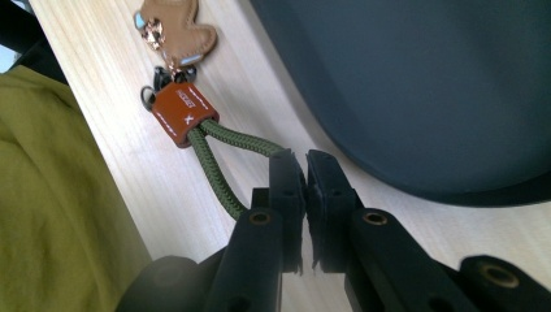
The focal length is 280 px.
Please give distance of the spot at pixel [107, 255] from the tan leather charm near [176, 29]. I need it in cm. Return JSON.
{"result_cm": 18.4}
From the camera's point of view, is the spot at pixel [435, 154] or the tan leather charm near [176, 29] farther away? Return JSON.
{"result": "tan leather charm near [176, 29]"}
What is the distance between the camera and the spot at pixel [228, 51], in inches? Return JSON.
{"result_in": 6.4}
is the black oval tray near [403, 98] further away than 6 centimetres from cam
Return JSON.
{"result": true}
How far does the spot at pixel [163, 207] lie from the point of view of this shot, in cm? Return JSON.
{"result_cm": 17.2}
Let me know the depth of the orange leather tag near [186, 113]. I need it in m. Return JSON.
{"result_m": 0.147}
